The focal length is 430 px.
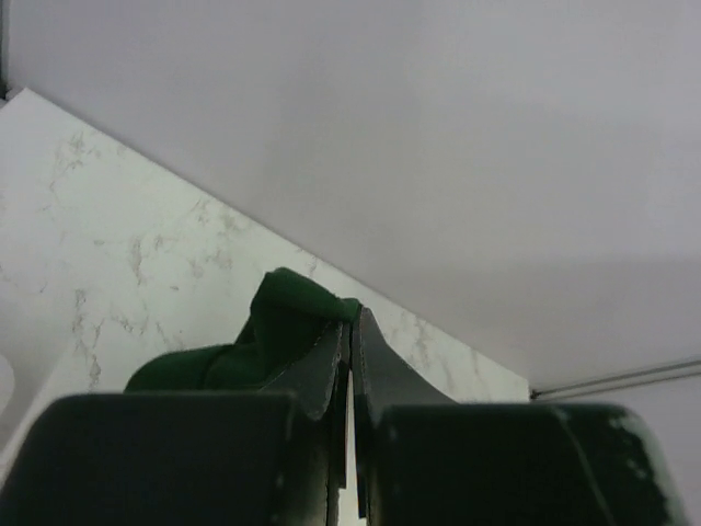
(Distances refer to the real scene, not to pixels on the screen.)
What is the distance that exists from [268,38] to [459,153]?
0.26 m

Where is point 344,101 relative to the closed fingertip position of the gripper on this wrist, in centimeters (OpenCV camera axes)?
(-1.3, -21.3, 35.8)

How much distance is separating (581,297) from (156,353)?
0.67m

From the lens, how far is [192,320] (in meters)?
0.59

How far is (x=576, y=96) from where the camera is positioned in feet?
1.49

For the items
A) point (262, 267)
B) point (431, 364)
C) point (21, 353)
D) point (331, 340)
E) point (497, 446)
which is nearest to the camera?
point (497, 446)

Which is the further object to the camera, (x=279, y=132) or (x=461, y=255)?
(x=461, y=255)

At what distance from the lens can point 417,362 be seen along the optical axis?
2.699 ft

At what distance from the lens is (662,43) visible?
0.40 meters

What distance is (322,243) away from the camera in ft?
2.42

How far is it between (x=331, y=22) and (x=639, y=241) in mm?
505

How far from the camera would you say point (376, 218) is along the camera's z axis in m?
0.66

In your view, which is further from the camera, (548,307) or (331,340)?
(548,307)

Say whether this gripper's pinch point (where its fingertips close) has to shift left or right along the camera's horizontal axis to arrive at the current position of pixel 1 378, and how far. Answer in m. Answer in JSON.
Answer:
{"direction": "left", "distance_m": 0.358}

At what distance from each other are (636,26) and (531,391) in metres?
0.85

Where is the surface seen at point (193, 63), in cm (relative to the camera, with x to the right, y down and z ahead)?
(-19.3, -23.9, 50.3)

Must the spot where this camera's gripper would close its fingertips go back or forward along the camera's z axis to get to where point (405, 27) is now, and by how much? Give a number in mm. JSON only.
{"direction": "forward", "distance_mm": 278}

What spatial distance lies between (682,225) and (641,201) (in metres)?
0.08

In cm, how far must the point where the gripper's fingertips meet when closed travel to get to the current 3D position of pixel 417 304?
70.1

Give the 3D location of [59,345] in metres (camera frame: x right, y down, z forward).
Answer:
(-0.339, 0.092, 0.484)

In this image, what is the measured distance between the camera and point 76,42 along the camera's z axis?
1.672 ft

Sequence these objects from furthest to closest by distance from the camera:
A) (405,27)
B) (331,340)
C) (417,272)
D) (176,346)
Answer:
(417,272) > (176,346) > (405,27) > (331,340)

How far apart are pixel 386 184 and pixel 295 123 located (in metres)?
0.15

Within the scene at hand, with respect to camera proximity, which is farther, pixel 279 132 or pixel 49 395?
pixel 279 132

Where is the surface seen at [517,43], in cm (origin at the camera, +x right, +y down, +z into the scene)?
(15.9, -21.9, 41.9)

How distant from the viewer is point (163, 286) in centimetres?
58.3

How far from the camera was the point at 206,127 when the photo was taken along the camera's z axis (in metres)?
0.58
